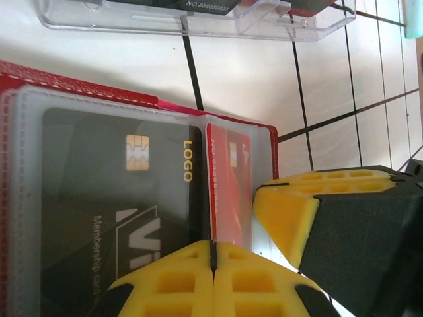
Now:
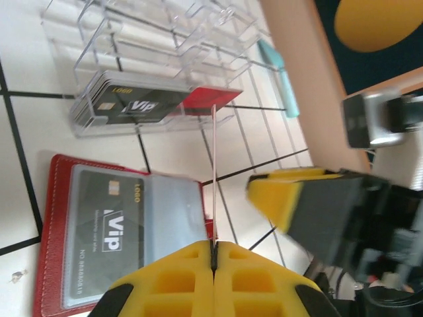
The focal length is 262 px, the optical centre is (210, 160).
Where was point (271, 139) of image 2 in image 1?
[381, 69]
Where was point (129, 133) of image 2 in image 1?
[166, 31]
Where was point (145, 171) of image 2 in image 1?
[194, 108]
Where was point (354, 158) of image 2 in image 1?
out of view
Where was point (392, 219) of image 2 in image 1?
out of view
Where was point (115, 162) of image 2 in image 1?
[135, 89]
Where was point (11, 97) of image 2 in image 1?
out of view
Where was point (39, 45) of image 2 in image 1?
out of view
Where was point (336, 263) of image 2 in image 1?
moved
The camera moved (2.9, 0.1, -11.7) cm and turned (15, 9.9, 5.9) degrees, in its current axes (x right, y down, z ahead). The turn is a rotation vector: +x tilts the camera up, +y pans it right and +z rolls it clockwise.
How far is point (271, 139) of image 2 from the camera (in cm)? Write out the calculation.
Match in image 1: (381, 69)
Lens distortion: small
With the camera's turn undone = (381, 69) rotated by (-15, -9.9, -5.9) degrees = (310, 133)
Shift in x = 310 − 271 = 39 px
Pixels from centre = 310 − 210 = 100 px
Depth = (focal length × move right − pixels from centre × move ahead) / shift = (262 × 2.9 − 100 × (-11.7)) / 39 = (759.8 − (-1170)) / 39 = 1929.8 / 39 = 49.5 cm
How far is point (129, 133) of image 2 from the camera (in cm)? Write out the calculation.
Match in image 1: (166, 31)
Lens distortion: small
With the camera's turn undone = (166, 31) rotated by (-15, -9.9, -5.9) degrees = (114, 111)
Shift in y = 111 − 133 = -22 px
Pixels from centre = 111 − 160 = -49 px
Depth = (focal length × move down − pixels from centre × move ahead) / shift = (262 × 0.1 − (-49) × (-11.7)) / (-22) = (26.2 − 573.3) / (-22) = -547.1 / (-22) = 24.9 cm
